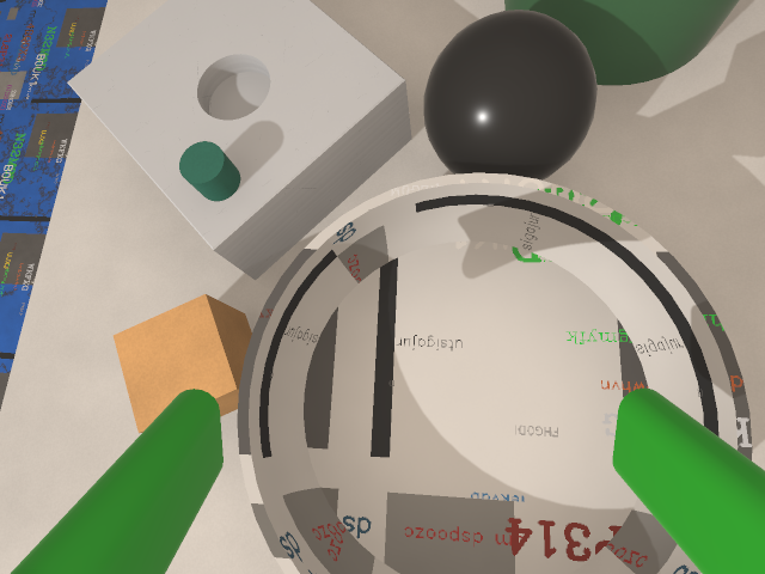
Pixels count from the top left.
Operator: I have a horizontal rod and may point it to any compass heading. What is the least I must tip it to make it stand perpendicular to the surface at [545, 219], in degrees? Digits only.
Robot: 8
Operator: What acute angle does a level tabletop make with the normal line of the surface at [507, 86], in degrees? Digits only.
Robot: 67
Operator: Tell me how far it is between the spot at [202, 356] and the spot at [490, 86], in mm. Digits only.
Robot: 119
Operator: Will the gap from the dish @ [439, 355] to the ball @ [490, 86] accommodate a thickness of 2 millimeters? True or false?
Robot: true
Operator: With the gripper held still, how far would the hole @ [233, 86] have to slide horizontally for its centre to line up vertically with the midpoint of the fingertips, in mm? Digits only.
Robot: 132
